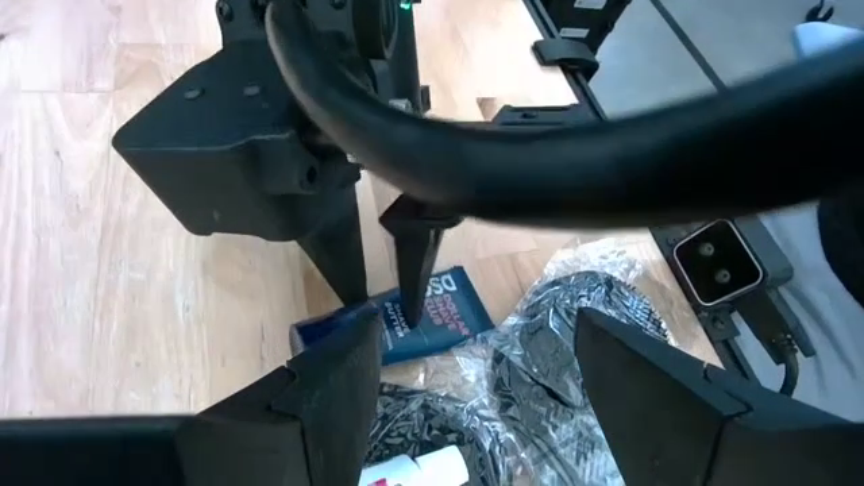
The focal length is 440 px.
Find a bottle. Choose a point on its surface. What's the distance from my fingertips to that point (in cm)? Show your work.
Where the fingertips would meet: pixel (476, 323), depth: about 11.0 cm
Bottle: pixel (446, 461), depth: about 18.2 cm
Ahead = object depth - fingertip depth = 18.2 - 11.0 = 7.2 cm
Right of the fingertips: about -0.6 cm
Down from the fingertips: about 7.0 cm
Distance = sqrt(ahead^2 + right^2 + down^2) = sqrt(7.2^2 + (-0.6)^2 + 7.0^2) = 10.1 cm
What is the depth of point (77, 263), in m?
0.21
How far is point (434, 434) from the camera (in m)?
0.19
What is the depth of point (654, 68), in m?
1.84
